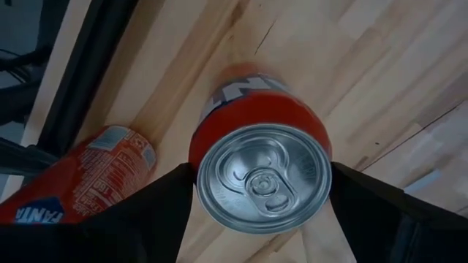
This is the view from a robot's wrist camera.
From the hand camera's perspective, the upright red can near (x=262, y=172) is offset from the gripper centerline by 0.007 m up.
